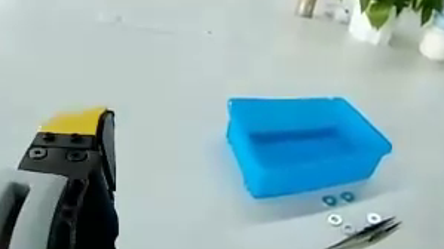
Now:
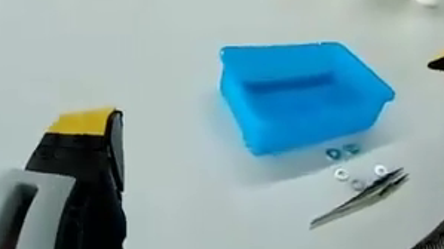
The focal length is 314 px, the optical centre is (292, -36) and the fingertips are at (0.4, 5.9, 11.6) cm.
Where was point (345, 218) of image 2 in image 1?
out of view
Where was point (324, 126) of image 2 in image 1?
[323, 174]
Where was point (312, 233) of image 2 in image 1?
out of view
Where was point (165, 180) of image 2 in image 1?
[167, 212]
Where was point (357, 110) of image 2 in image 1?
[355, 161]
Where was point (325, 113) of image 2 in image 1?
[325, 162]
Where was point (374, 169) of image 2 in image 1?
[367, 217]
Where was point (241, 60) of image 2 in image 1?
[248, 111]
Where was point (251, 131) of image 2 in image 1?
[253, 176]
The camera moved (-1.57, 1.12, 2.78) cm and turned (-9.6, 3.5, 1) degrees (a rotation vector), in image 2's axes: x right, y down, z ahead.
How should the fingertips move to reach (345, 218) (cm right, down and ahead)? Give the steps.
Match in image 1: out of view, so can't triangulate
Depth by eye ~ 20.2 cm
Right of the camera ~ 4.6 cm
Down from the camera ~ 22.0 cm
From the fingertips = (right, down, depth) - fingertips = (4.6, 22.0, 20.2) - (0.4, 5.9, 11.6) = (4.2, 16.1, 8.6) cm
If I closed now, would that point be between the fingertips? no
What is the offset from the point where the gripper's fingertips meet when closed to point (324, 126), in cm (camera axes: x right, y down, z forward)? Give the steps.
Match in image 1: (323, 174)
Lens distortion: too large to triangulate
Depth by eye ~ 28.4 cm
Right of the camera ~ 3.2 cm
Down from the camera ~ 16.3 cm
From the fingertips = (right, down, depth) - fingertips = (3.2, 16.3, 28.4) - (0.4, 5.9, 11.6) = (2.8, 10.4, 16.8) cm
If I closed now, would that point be between the fingertips? no
